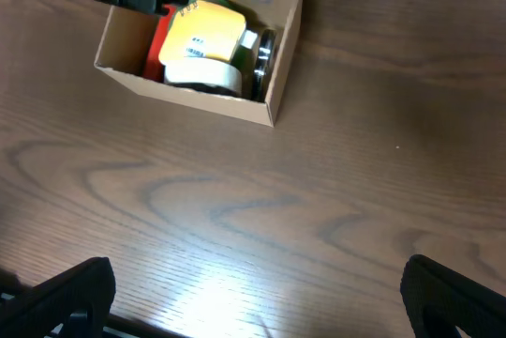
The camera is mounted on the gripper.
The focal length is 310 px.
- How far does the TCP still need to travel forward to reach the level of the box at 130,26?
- 12.2 inches
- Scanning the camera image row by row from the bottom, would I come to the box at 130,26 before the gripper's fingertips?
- no
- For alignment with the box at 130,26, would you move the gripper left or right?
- left
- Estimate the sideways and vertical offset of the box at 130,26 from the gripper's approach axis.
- 5.7 inches left, 2.9 inches up
